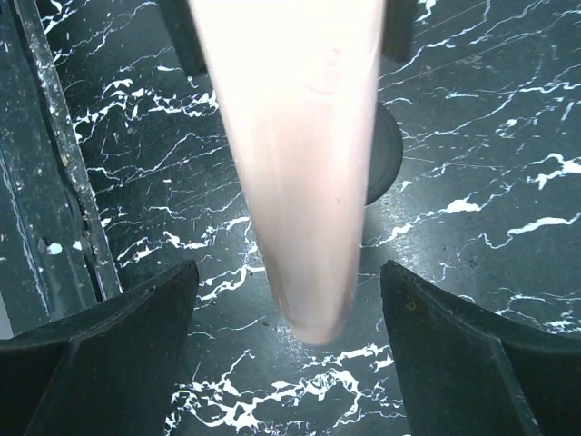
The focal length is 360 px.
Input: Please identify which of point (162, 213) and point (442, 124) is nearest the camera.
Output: point (442, 124)
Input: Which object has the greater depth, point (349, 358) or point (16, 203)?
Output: point (16, 203)
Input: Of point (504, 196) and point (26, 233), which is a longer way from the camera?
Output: point (26, 233)
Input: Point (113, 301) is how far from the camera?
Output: 0.097 m
